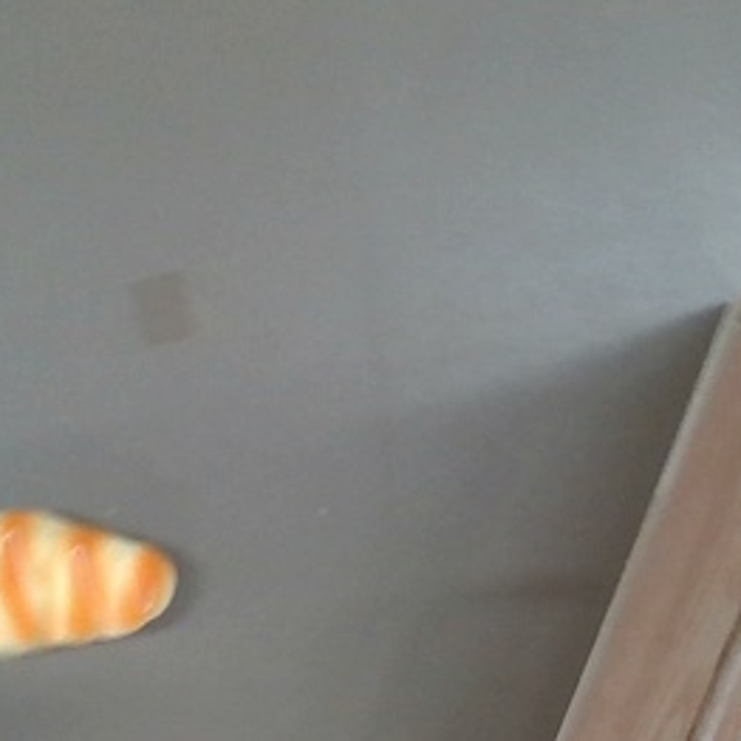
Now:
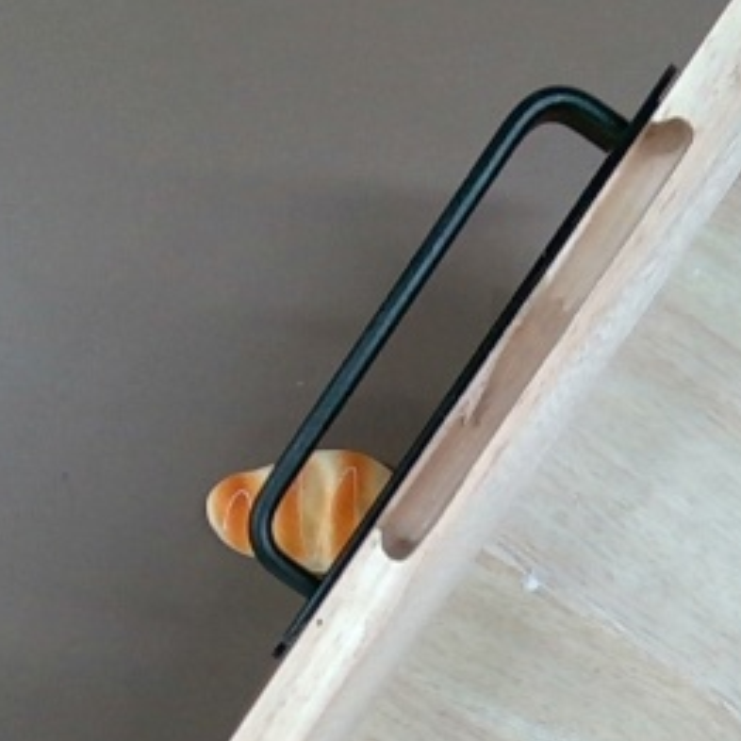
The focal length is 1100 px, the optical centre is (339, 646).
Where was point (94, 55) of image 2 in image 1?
out of view
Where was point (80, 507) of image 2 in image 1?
out of view
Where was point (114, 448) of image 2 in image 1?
out of view
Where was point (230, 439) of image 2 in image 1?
out of view
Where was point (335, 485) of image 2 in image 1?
out of view
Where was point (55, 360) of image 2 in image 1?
out of view
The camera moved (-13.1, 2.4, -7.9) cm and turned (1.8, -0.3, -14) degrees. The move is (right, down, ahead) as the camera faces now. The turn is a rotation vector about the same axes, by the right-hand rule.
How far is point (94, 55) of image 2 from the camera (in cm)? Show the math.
Match in image 1: out of view, so can't triangulate
Depth ≈ 55.7 cm
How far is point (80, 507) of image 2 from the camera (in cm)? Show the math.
Match in image 1: out of view, so can't triangulate
Depth ≈ 58.4 cm
